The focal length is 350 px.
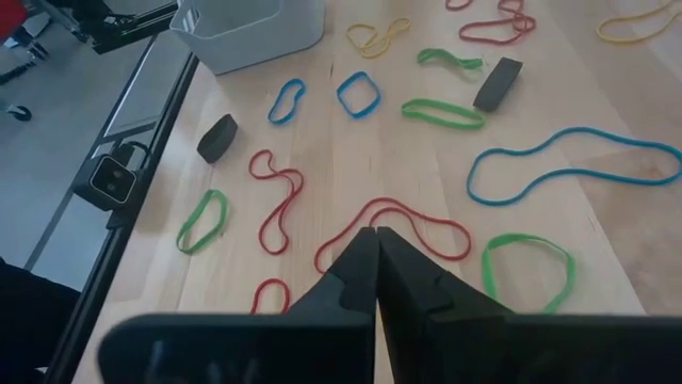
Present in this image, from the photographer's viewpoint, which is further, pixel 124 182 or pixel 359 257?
pixel 124 182

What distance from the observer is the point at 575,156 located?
0.846 ft

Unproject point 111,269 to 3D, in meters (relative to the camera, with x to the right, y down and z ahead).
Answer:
(-0.233, 0.081, 0.352)

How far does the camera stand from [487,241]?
243mm

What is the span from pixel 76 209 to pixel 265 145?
7.152ft

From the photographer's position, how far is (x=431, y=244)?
25.6 cm

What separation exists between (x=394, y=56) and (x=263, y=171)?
0.653 ft

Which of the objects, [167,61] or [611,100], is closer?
[611,100]

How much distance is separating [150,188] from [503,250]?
1.239ft

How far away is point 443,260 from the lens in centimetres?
24.6

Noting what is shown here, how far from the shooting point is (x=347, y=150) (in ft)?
1.105

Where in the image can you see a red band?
[410, 218]

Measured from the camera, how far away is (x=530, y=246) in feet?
0.761

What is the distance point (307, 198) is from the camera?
1.047ft

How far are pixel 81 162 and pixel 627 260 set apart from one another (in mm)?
2811

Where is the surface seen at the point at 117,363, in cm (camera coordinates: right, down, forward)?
(-2.3, 1.8, 3.5)

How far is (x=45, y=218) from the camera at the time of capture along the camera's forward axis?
2068mm

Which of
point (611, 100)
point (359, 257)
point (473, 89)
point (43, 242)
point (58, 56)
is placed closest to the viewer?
point (359, 257)
